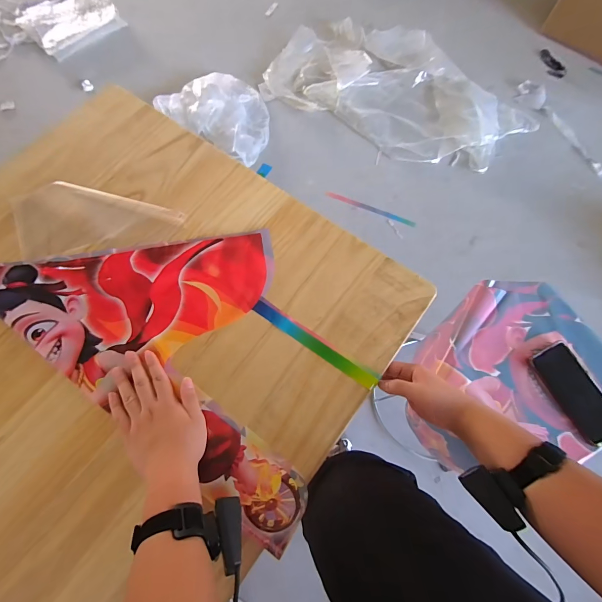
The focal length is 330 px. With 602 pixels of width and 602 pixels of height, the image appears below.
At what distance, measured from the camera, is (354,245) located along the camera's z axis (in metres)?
0.562

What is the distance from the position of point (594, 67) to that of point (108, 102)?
169.1 centimetres

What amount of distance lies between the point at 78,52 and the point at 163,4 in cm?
48.7

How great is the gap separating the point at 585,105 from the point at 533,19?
1.340ft

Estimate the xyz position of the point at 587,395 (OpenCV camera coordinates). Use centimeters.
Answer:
(49.3, 16.6, 59.0)

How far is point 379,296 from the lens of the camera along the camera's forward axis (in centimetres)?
53.2

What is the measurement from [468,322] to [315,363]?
1.034 feet

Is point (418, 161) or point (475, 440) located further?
point (418, 161)

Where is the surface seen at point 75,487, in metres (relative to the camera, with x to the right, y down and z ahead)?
(-0.307, 0.252, 0.414)

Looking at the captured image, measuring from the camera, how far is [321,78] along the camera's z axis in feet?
4.703

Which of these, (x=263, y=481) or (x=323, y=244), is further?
(x=323, y=244)

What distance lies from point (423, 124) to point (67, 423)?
1469 mm

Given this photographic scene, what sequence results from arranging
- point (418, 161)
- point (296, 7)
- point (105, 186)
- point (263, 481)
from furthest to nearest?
point (296, 7), point (418, 161), point (105, 186), point (263, 481)

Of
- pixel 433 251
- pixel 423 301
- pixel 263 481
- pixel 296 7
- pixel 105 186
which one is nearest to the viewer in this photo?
pixel 263 481

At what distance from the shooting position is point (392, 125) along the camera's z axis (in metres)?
1.263

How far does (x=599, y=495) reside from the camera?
33.6 centimetres

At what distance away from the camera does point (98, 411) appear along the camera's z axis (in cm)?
44.7

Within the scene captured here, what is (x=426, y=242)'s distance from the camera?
114.1cm

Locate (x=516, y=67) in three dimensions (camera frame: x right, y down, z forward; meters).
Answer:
(0.893, -0.969, 1.487)

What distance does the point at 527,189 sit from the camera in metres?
1.239

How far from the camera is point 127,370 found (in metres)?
0.462

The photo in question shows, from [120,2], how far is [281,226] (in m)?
1.743
